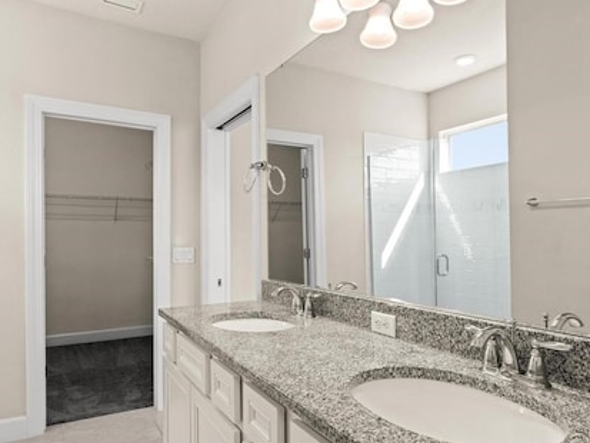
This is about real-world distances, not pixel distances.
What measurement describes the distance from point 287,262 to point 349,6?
114cm

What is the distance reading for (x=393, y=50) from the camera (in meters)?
1.51

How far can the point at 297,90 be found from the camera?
79.2 inches

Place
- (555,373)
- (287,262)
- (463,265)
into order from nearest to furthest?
1. (555,373)
2. (463,265)
3. (287,262)

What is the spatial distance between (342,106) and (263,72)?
705mm

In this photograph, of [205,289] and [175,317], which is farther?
[205,289]

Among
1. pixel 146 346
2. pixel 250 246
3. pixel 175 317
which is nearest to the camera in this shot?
pixel 175 317

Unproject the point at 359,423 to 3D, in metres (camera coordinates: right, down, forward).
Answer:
(0.11, 0.35, 0.73)

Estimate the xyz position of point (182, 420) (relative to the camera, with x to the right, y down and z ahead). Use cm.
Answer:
(-43, 76, 158)

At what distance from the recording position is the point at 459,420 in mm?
936

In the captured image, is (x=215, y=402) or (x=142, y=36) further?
(x=142, y=36)

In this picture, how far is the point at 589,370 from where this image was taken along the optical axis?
2.95 feet

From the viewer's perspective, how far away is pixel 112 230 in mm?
4839

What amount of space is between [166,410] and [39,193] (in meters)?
1.64

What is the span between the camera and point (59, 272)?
4.53 meters

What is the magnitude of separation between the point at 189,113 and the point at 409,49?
6.75ft

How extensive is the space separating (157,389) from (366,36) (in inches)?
99.2

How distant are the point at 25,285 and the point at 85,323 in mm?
2361

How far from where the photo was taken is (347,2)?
1533 millimetres

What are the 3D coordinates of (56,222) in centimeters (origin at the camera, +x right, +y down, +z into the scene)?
(-262, 1, 454)

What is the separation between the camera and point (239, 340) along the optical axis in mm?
1314

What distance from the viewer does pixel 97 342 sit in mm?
4641

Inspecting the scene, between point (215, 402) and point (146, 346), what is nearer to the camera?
point (215, 402)
